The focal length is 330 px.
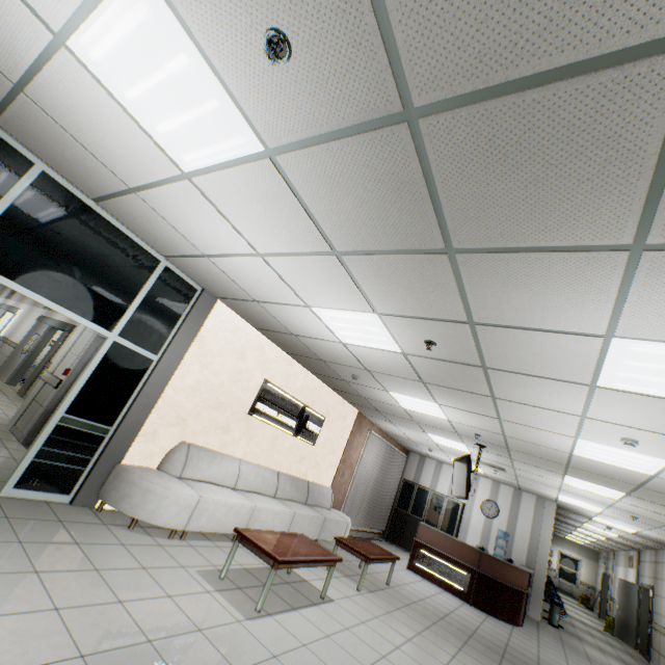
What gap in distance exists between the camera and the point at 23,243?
3564 mm

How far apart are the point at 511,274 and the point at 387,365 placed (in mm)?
2951

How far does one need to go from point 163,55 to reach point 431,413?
21.2 ft

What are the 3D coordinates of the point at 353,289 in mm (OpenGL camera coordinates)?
(219, 443, -3416)

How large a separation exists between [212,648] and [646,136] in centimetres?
427

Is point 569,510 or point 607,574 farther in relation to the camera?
point 607,574

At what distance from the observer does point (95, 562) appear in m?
3.17

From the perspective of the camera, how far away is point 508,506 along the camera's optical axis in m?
11.2

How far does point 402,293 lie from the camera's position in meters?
3.12

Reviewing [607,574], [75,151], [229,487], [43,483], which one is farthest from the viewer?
[607,574]

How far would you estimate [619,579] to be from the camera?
13.5m

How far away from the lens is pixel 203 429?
219 inches

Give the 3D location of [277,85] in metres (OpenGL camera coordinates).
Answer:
(-0.29, 1.32, -1.77)

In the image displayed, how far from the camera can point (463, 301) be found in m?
2.89

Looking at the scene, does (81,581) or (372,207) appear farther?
(81,581)

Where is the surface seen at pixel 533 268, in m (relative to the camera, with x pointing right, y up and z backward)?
(1.34, 0.43, -2.22)

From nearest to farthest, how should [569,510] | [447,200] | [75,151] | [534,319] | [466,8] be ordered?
[466,8] < [447,200] < [534,319] < [75,151] < [569,510]

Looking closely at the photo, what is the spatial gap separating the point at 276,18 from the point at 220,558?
18.1ft

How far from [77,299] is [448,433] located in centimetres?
744

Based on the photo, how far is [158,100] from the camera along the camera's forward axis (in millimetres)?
2182

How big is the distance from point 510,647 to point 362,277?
24.6ft

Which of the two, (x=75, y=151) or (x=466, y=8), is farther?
(x=75, y=151)

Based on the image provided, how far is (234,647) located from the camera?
9.29ft
